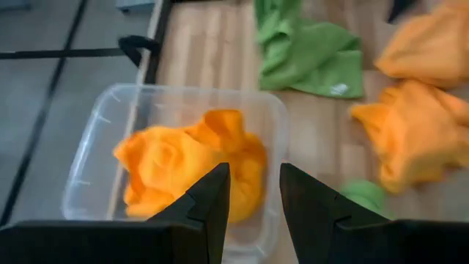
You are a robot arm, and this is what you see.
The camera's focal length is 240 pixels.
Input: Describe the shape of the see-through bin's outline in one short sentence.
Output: It is roughly rectangular with rounded corners.
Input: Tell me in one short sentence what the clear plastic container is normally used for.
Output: It is normally used for holding or storing things.
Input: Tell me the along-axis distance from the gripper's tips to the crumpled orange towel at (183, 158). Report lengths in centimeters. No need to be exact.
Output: 15 cm
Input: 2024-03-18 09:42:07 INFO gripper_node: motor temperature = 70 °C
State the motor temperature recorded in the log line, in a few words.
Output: 70 °C
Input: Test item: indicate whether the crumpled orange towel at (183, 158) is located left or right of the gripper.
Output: Left
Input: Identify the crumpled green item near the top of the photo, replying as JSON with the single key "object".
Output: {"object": "green cloth"}
